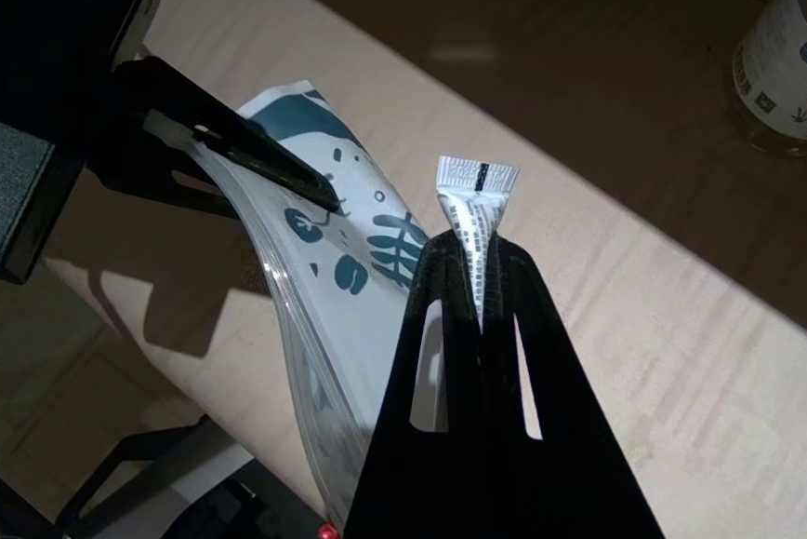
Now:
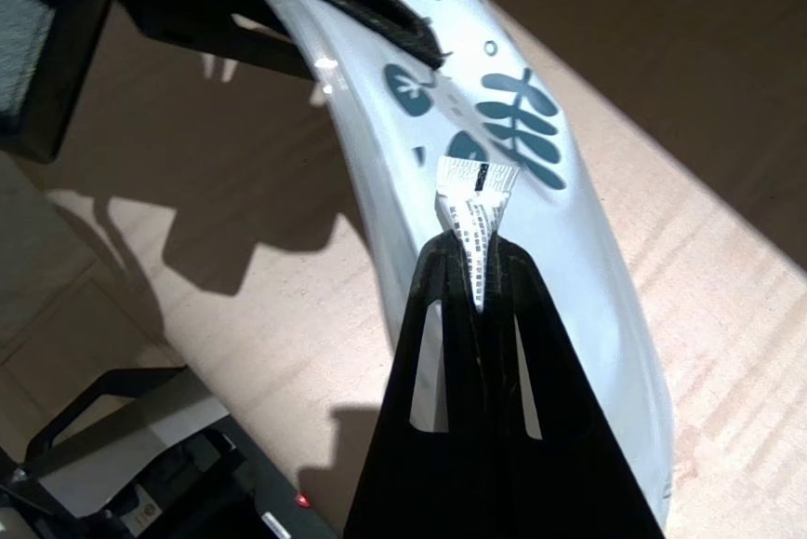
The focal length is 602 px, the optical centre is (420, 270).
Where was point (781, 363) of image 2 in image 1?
[711, 352]
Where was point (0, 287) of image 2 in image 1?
[8, 370]
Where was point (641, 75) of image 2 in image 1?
[566, 125]
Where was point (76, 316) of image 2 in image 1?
[86, 388]
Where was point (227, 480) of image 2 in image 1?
[251, 530]
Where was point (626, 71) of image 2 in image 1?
[553, 123]
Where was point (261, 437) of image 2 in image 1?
[284, 473]
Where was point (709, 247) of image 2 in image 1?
[640, 262]
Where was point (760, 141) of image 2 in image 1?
[672, 168]
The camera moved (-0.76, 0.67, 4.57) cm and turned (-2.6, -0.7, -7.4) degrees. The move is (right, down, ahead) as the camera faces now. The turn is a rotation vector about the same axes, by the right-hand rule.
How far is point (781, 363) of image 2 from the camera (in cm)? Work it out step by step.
Match in image 1: (711, 352)
Lens distortion: small
With the camera's turn undone = (711, 352) rotated by (2.6, 0.7, 7.4) degrees = (707, 362)
Disparity in x = 707 − 781 = -74 px
Pixels from centre = 707 − 420 = 287 px
Depth = (focal length × move right − pixels from centre × move ahead) / disparity = (602 × (-0.76) − 287 × 4.57) / (-74) = (-457.52 − 1311.59) / (-74) = -1769.11 / (-74) = 23.9 cm
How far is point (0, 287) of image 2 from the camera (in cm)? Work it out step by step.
Match in image 1: (8, 370)
Lens distortion: small
With the camera's turn undone = (8, 370) rotated by (2.6, 0.7, 7.4) degrees = (13, 289)
Disparity in x = 13 − 0 = 13 px
Pixels from centre = 13 − 420 = -407 px
Depth = (focal length × move right − pixels from centre × move ahead) / disparity = (602 × (-0.76) − (-407) × 4.57) / 13 = (-457.52 − (-1859.99)) / 13 = 1402.47 / 13 = 107.9 cm
